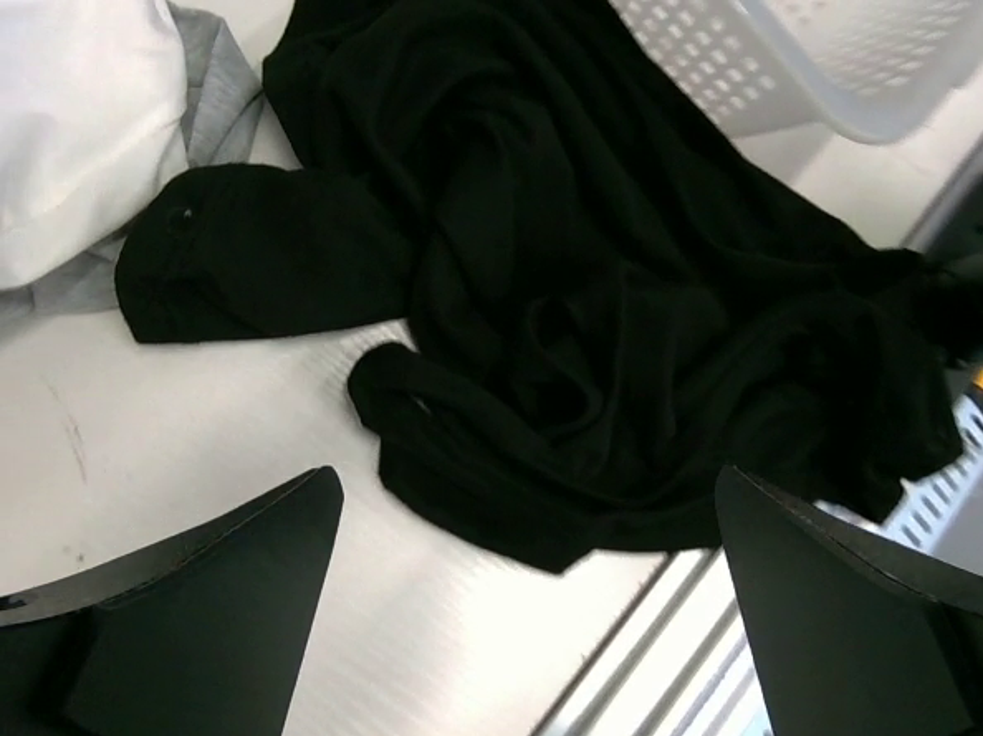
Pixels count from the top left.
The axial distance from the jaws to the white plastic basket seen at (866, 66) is 23.3 cm.
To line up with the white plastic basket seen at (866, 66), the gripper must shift right.
